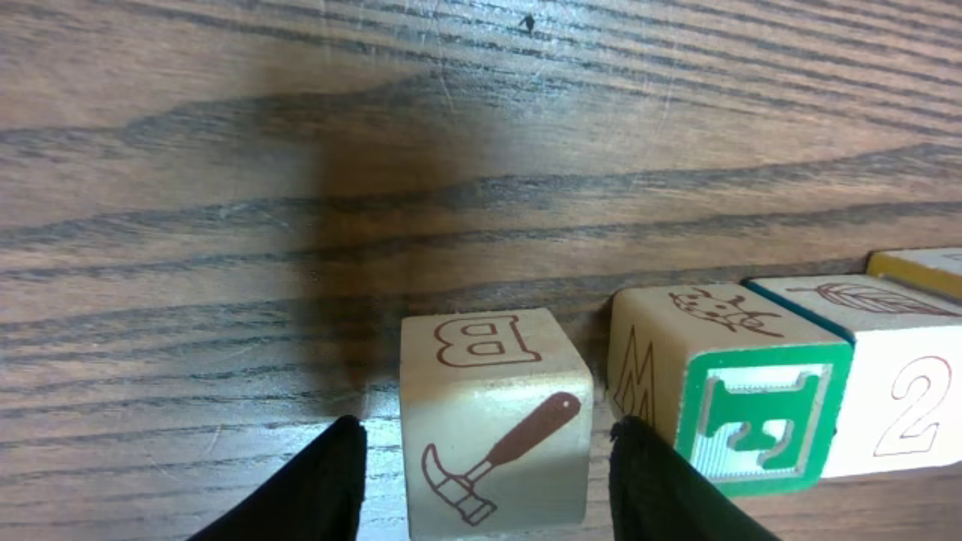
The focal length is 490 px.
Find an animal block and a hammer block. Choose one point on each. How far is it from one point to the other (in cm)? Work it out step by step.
Animal block: pixel (729, 370), depth ~ 7.9 cm
Hammer block: pixel (496, 376), depth ~ 7.5 cm
Gap across the image ~ 3.8 cm
Depth gap = 7.9 - 7.5 = 0.4 cm
Straight-line distance = sqrt(gap across the image**2 + depth gap**2) = sqrt(3.8**2 + 0.4**2) = 3.8 cm
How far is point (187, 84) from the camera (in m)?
0.08
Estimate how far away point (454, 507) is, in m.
0.08
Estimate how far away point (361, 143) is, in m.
0.09
